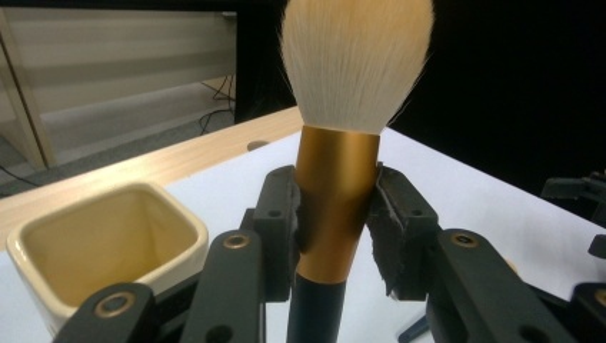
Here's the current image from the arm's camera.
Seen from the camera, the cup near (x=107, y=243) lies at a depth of 8.3 inches.
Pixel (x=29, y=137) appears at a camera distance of 45.6 inches.
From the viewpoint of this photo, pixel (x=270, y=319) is 10.3 inches away.
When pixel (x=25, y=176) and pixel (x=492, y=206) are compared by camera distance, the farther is pixel (x=25, y=176).
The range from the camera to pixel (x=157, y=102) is 65.2 inches.
